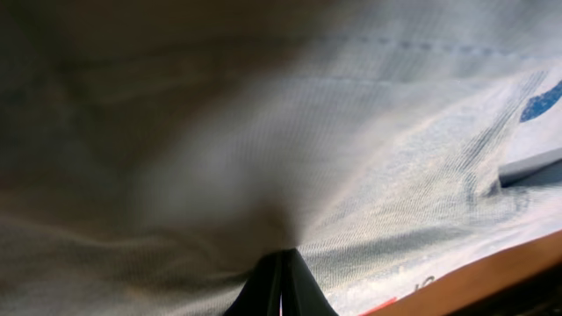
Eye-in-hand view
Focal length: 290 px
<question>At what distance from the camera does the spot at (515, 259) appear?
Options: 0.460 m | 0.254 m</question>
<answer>0.254 m</answer>
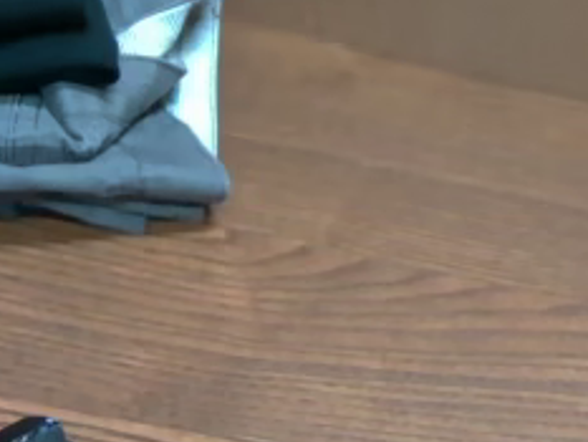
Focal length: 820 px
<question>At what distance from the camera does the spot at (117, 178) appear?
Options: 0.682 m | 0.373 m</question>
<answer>0.373 m</answer>
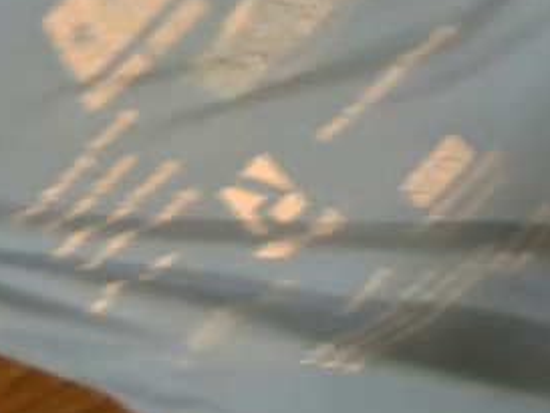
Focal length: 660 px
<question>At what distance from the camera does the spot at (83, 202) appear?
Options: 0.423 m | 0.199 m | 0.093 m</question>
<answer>0.423 m</answer>
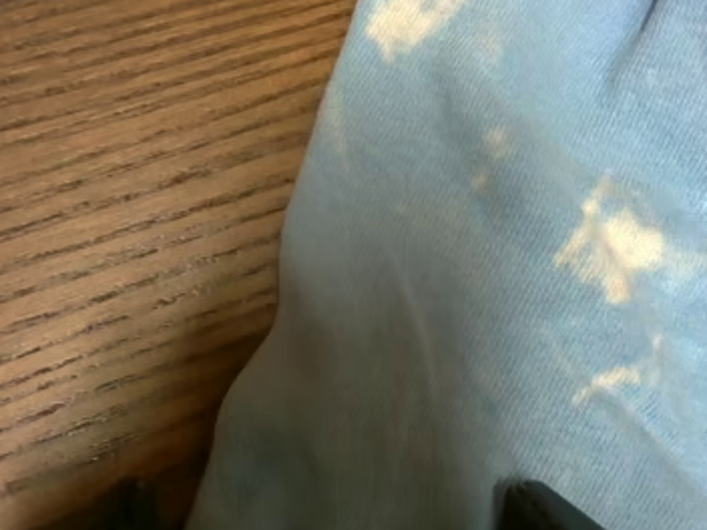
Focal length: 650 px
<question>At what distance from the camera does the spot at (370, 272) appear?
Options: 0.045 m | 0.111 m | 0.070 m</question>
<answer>0.111 m</answer>
